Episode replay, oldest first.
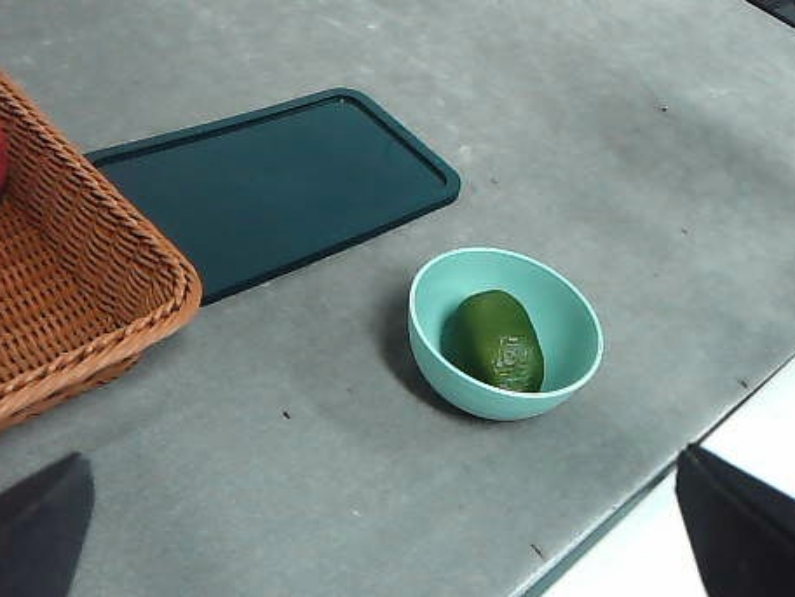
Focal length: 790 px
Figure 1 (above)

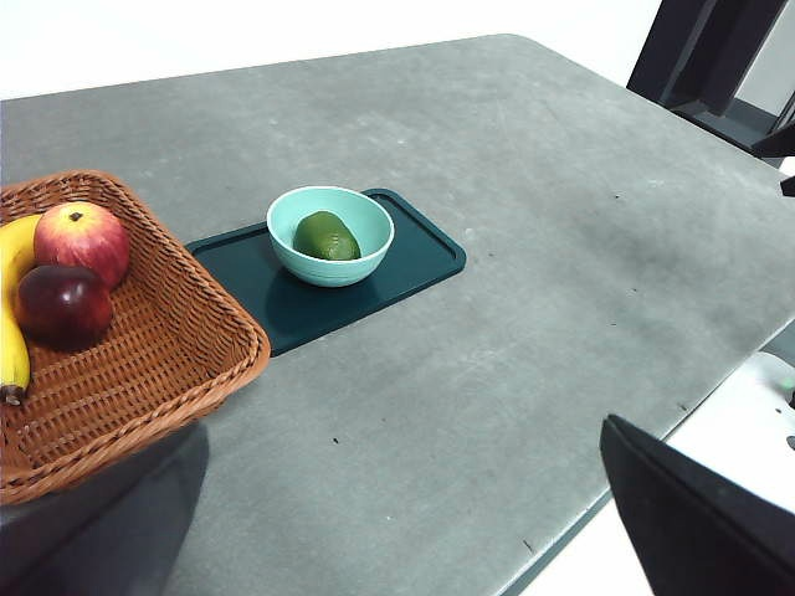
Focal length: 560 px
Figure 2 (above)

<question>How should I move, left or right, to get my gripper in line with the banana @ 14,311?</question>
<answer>Left</answer>
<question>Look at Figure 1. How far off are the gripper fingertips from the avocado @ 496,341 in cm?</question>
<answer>Approx. 35.8 cm</answer>
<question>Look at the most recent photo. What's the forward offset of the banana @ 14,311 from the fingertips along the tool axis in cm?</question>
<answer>Approx. 28.1 cm</answer>
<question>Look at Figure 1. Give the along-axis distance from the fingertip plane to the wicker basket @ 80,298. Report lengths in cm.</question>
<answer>Approx. 33.6 cm</answer>
